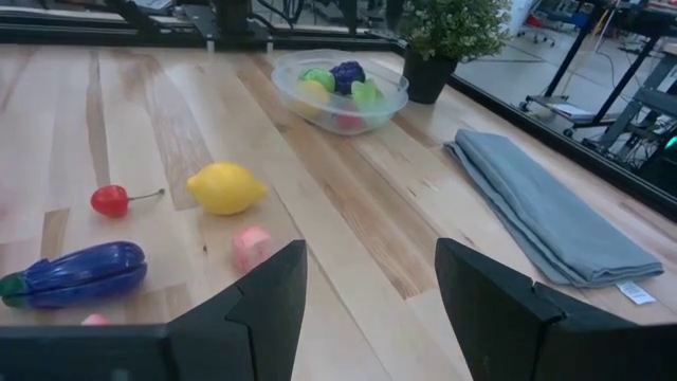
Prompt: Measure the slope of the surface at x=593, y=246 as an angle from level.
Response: 2 deg

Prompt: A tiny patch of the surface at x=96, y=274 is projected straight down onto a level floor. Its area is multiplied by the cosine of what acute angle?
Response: 45 deg

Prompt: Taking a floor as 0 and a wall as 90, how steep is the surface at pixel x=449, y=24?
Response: 77 deg

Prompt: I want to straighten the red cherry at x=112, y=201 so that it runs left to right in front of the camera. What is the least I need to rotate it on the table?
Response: 12 deg

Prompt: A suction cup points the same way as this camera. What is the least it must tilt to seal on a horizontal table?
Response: 53 deg

